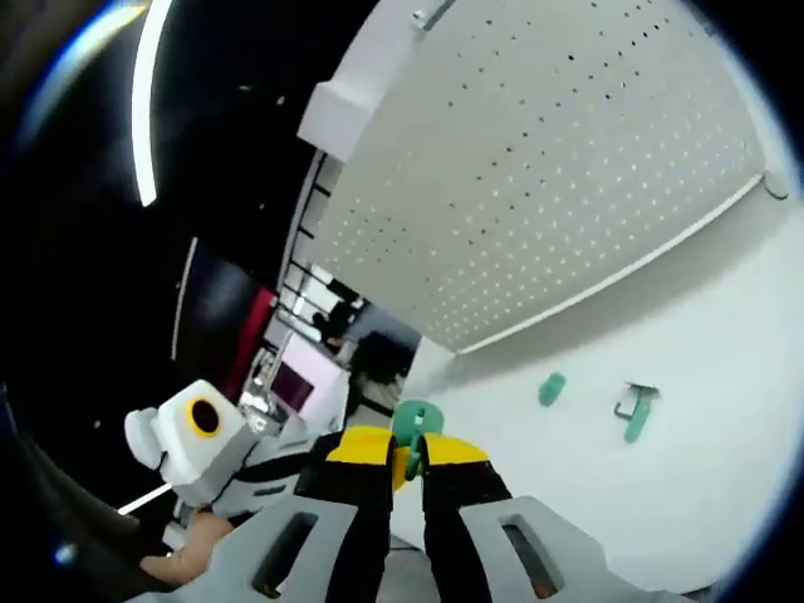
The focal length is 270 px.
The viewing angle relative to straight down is 78°.
